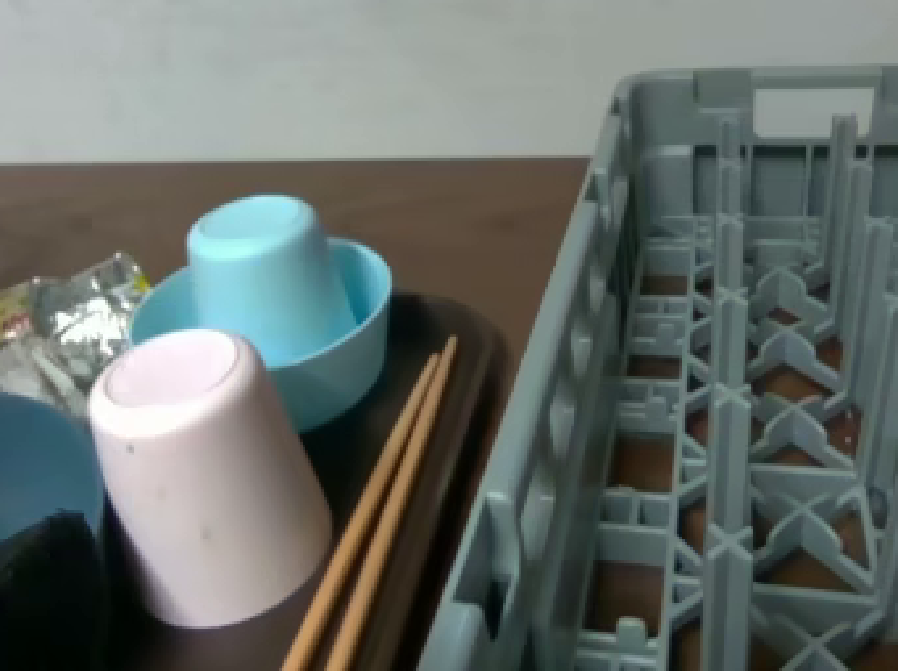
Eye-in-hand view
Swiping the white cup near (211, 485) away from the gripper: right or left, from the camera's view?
Left.

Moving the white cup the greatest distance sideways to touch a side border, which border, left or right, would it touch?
Right.

